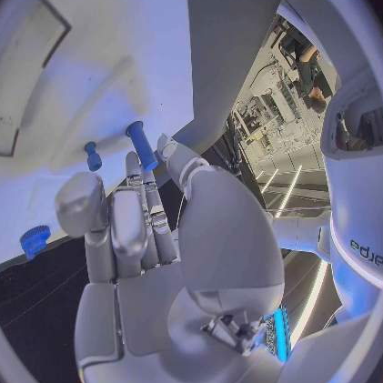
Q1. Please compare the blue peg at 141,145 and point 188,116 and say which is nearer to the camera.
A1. The blue peg at 141,145.

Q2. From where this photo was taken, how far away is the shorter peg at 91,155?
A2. 84 mm.

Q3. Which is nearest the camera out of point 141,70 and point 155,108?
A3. Point 141,70.

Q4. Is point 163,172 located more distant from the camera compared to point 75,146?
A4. Yep.

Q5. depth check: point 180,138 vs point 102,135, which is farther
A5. Point 180,138.

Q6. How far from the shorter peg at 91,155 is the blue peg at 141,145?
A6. 49 mm.

